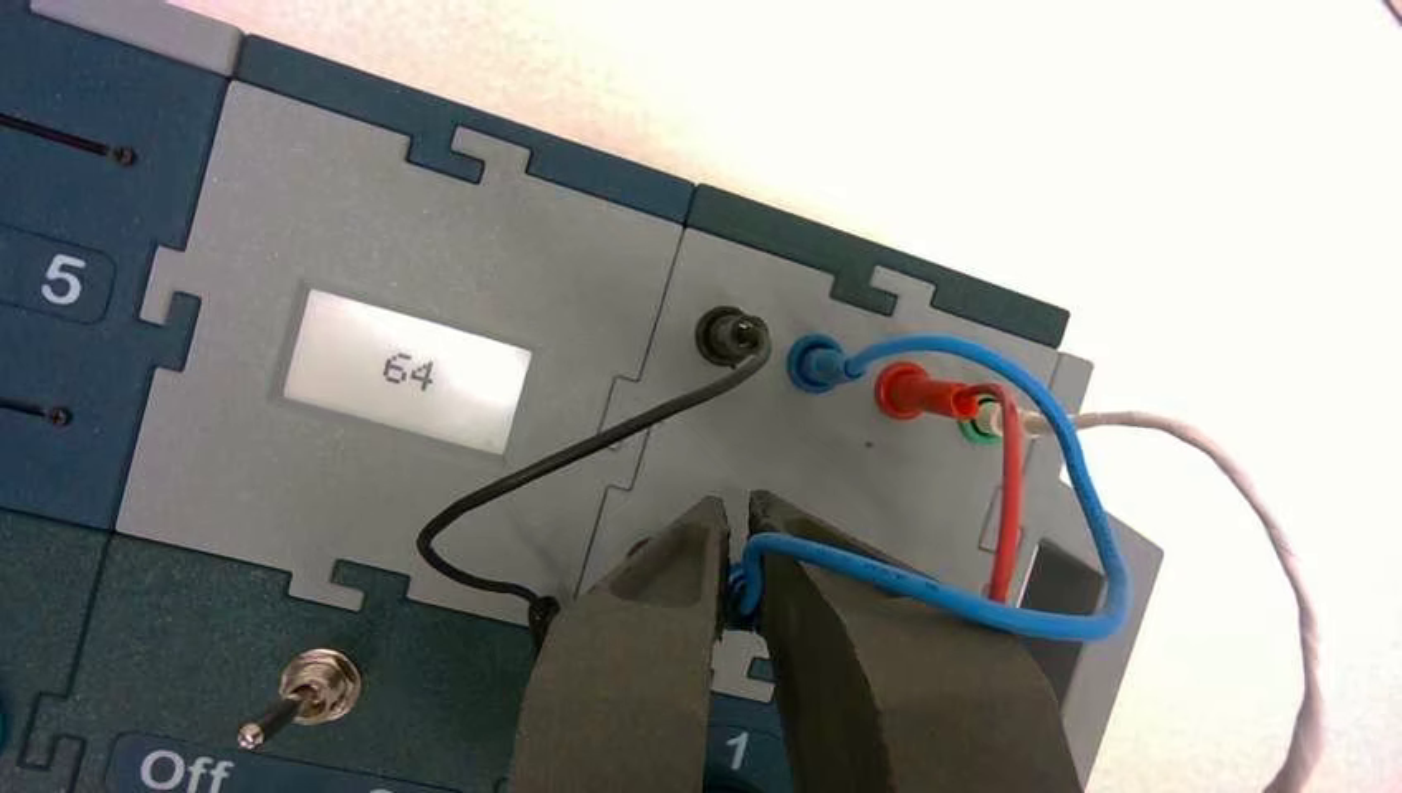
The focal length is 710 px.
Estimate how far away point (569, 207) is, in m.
0.16
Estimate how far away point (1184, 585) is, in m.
0.25
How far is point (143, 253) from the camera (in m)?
0.15
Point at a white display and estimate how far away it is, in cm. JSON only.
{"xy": [387, 367], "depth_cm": 15.7}
